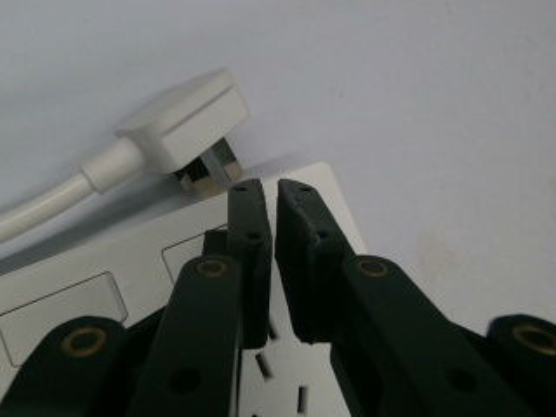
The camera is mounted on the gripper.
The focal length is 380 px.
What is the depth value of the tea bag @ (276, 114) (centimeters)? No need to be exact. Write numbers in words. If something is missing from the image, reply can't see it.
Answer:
can't see it
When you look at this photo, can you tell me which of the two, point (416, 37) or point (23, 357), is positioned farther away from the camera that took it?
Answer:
Point (416, 37).
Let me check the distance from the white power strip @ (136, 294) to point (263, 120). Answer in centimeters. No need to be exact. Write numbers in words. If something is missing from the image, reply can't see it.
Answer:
Eight centimetres.
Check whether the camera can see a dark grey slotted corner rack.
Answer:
No.
